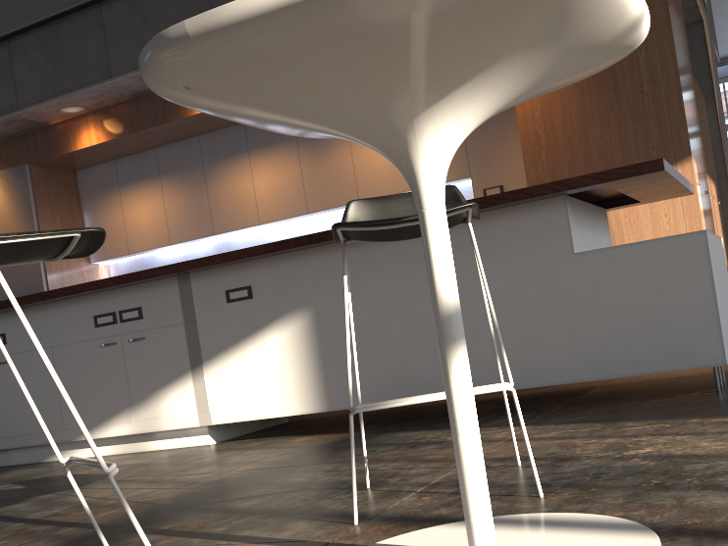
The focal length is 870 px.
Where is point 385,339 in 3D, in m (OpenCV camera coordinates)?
(0.10, 0.32, 4.09)

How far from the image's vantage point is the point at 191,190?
25.8ft

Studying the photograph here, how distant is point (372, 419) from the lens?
4633mm

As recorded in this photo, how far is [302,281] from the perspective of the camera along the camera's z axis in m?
4.29

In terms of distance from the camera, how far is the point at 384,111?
58.6 inches

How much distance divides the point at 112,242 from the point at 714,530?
24.4ft

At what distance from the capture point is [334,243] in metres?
4.21

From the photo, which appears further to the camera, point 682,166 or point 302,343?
point 682,166

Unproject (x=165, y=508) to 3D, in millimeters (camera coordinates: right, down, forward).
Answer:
(-624, 741, 2718)

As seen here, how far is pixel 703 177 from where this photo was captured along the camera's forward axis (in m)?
6.09

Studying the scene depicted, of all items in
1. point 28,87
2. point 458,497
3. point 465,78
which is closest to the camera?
point 465,78

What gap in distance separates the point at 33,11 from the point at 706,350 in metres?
7.32

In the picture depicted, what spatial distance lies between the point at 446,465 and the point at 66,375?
3.01 metres

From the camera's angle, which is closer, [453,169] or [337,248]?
[337,248]

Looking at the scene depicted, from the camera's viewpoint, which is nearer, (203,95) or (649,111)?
(203,95)

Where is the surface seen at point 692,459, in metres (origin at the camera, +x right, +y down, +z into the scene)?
(0.84, 0.48, 2.17)

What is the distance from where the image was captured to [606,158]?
5.69 meters

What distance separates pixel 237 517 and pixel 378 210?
36.9 inches

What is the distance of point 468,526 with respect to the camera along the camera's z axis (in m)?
1.54

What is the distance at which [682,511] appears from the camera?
167 centimetres

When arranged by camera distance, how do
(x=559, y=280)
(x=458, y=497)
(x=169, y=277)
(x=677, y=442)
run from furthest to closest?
1. (x=169, y=277)
2. (x=559, y=280)
3. (x=677, y=442)
4. (x=458, y=497)

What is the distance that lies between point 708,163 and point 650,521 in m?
5.73

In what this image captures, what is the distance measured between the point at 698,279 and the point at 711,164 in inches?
158
